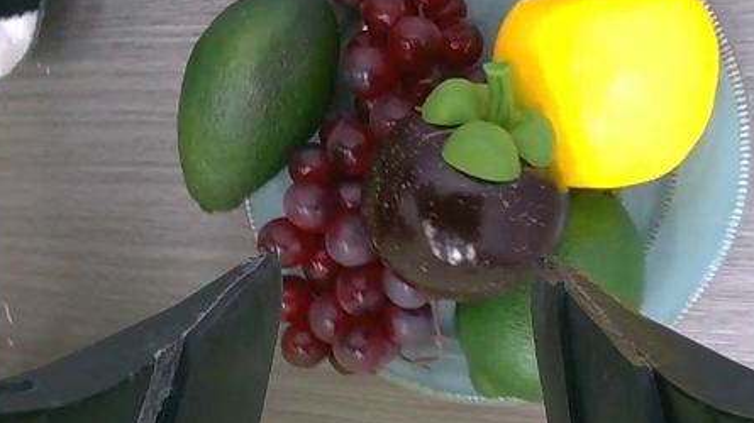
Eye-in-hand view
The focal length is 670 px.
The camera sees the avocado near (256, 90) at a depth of 25.0 centimeters.
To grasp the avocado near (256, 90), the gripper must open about 5.5 centimeters.
